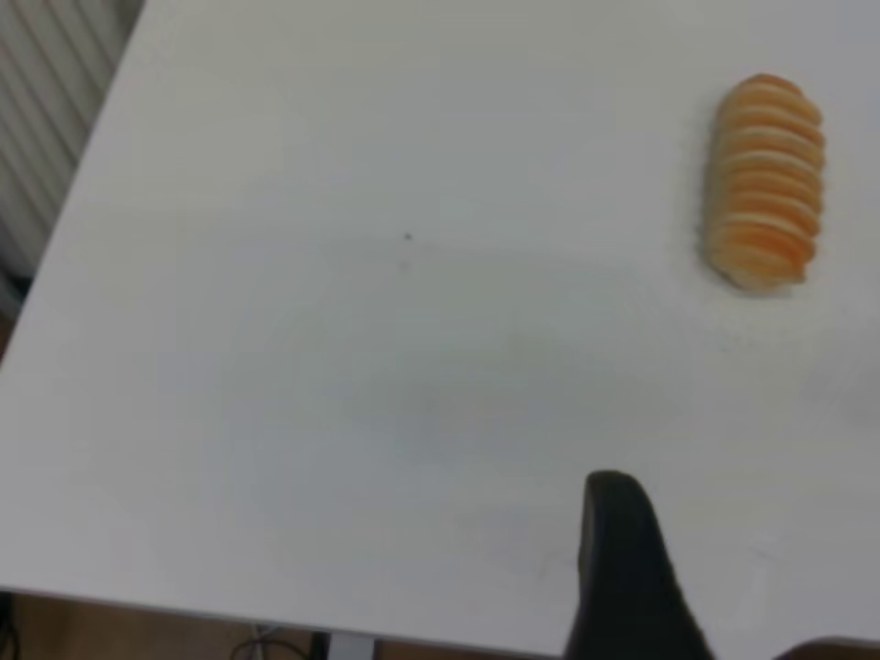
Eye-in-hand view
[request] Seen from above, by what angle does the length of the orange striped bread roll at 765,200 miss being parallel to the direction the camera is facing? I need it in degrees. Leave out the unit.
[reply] 15
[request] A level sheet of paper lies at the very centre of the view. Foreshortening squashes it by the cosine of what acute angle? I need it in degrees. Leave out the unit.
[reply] 28
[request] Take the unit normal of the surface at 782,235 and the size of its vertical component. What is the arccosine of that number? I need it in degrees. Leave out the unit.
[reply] 16
